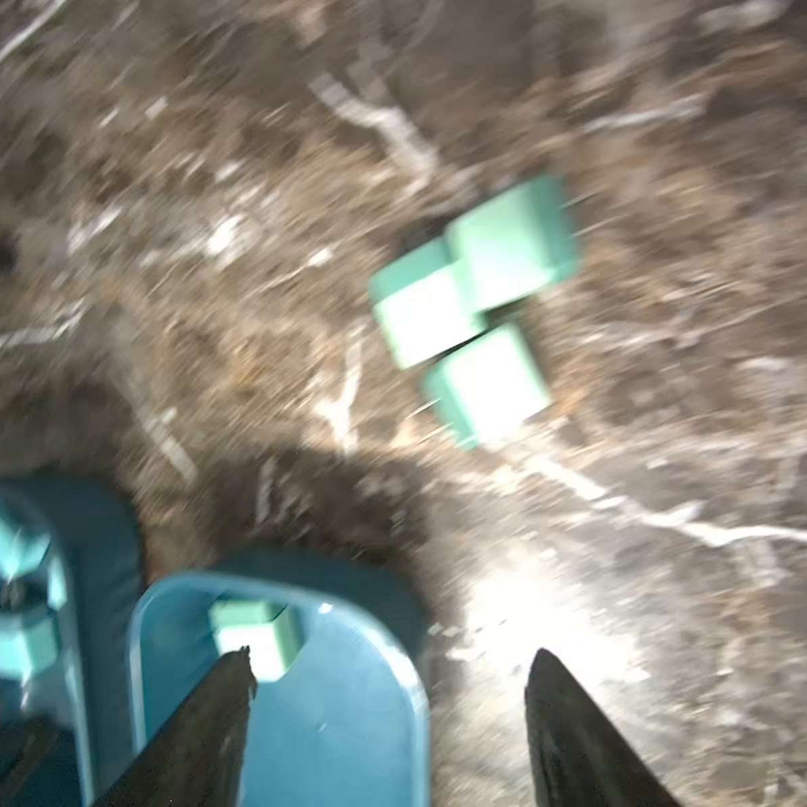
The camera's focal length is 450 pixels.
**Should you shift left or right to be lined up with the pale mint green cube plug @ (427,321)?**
From what I can see, right.

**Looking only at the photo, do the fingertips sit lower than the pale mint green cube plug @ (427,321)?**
Yes.

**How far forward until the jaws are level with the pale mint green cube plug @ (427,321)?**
Estimated 0.145 m.

